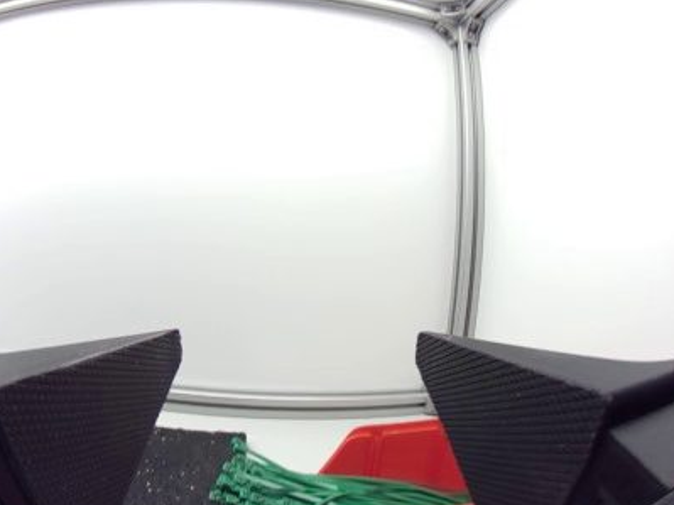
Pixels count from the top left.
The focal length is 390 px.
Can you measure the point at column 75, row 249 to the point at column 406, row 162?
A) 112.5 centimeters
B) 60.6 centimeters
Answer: B
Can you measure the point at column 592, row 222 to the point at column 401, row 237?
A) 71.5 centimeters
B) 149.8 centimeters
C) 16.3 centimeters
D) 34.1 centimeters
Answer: D
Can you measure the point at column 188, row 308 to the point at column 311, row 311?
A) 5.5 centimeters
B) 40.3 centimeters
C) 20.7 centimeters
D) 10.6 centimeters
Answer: C
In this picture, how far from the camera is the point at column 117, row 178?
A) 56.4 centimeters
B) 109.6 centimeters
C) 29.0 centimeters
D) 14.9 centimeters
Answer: A
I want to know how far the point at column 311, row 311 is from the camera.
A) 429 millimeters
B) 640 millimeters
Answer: B
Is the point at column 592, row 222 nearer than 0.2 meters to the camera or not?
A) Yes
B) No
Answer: B
